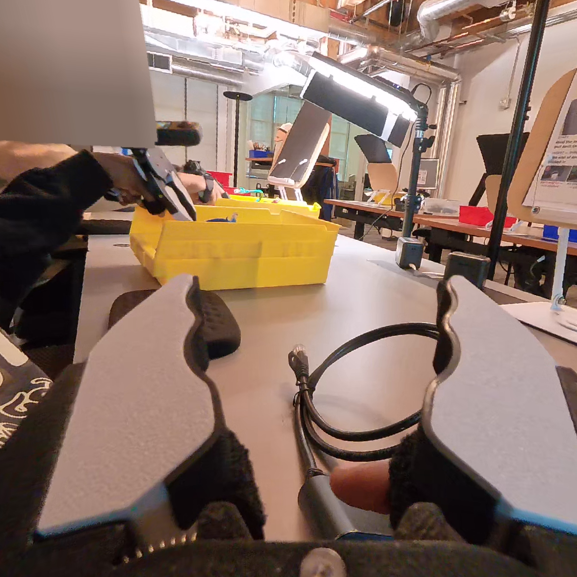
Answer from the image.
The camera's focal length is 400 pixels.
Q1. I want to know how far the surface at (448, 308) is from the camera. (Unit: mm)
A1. around 105 millimeters

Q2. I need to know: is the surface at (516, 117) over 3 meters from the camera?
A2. no

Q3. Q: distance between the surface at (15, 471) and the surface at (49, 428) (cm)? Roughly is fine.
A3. around 1 centimeter

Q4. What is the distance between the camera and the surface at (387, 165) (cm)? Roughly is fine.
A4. around 304 centimeters

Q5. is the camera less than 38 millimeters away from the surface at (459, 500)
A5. no

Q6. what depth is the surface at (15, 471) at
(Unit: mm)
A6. around 69 millimeters

